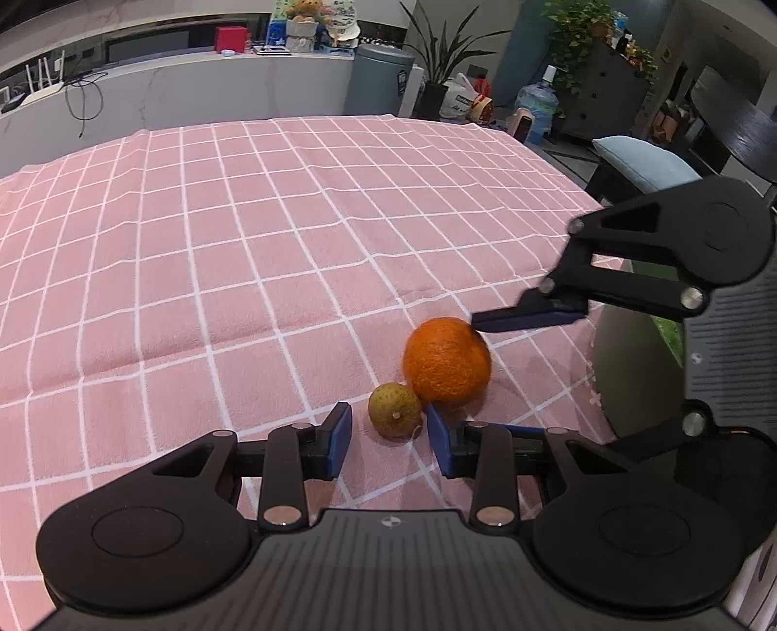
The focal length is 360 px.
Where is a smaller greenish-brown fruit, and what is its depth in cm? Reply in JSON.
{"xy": [395, 410], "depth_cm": 15.5}
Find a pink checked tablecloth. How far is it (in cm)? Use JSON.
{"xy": [243, 253], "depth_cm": 22.4}
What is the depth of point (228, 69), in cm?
107.1
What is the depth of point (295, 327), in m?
0.20
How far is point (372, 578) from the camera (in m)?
0.04
